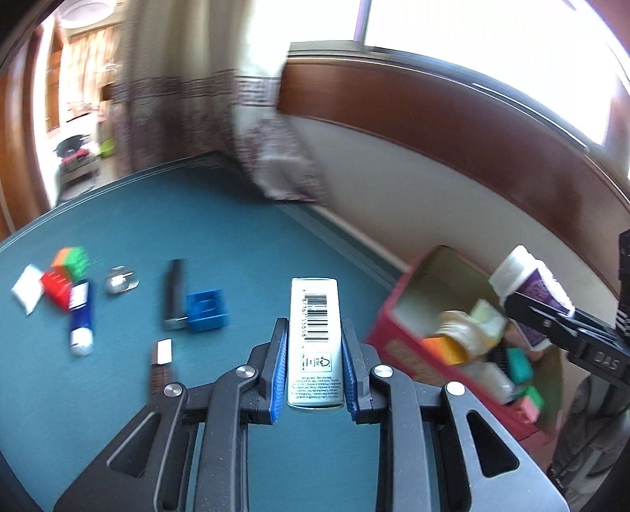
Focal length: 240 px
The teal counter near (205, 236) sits 30.0 cm from the camera.
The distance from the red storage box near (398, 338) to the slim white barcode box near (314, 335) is 10.7 cm.
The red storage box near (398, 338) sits 18.1 cm from the camera.
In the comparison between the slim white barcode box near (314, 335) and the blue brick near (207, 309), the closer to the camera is the slim white barcode box.
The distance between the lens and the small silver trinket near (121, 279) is 20.2 cm.
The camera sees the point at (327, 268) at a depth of 29.8 cm.
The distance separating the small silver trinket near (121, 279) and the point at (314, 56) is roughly 43.5 cm.
